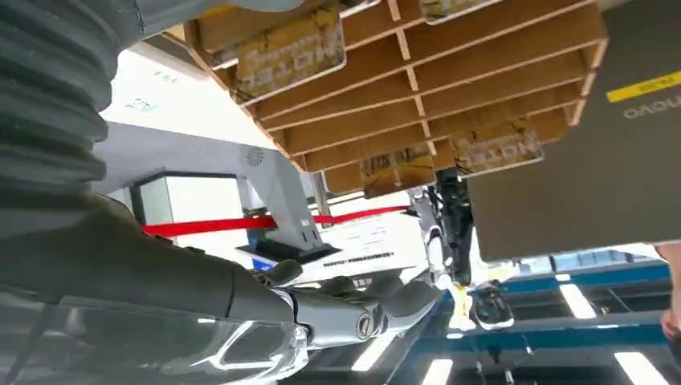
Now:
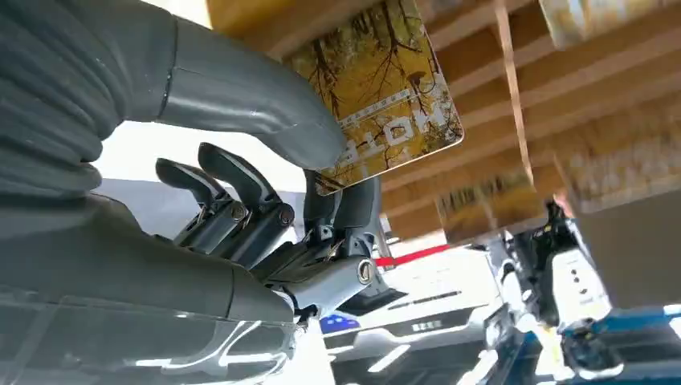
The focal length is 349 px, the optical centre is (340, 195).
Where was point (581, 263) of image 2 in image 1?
hidden
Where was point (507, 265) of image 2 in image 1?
[433, 231]
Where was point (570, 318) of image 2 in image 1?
[480, 279]
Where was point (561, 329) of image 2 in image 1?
[471, 288]
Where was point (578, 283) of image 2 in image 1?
hidden
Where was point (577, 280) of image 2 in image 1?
hidden
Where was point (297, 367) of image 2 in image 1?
hidden
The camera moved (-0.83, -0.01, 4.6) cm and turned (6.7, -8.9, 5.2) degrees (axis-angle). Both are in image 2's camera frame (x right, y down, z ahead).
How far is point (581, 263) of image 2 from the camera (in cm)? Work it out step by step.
In image 1: hidden, so can't triangulate
Estimated depth ≈ 177.7 cm
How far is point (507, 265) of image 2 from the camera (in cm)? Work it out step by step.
In image 1: (433, 231)
Lens distortion: small
Corrected for the turn = (433, 231) rotated by (-6.7, 8.9, -5.2) degrees = (502, 264)
Parallax in x = 502 − 507 = -5 px, too small to triangulate
Estimated depth ≈ 188.0 cm
